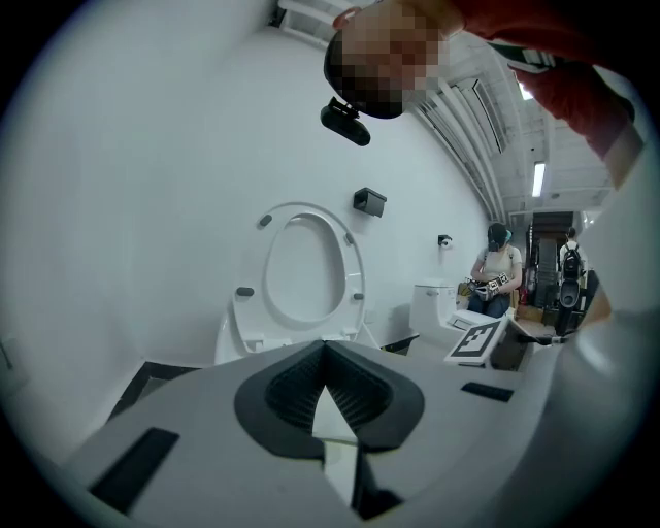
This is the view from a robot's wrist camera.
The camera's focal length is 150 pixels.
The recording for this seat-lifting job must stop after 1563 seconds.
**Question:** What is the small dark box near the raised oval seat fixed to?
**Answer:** The small dark box is fixed to the white wall.

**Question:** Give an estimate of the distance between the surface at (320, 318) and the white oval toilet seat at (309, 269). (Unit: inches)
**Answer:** 5.4

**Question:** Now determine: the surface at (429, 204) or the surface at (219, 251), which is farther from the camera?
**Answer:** surface at (429, 204)

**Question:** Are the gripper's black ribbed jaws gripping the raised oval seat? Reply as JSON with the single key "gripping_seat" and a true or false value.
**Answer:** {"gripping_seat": false}

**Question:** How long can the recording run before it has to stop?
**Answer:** The recording can run for 1563 seconds before it has to stop.

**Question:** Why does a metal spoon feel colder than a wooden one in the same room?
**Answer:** Metal conducts heat away from your hand faster than wood does, so it feels colder.

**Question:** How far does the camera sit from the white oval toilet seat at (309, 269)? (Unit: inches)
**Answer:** 17.3

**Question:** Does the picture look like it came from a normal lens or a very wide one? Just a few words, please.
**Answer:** Very wide, fisheye-like lens

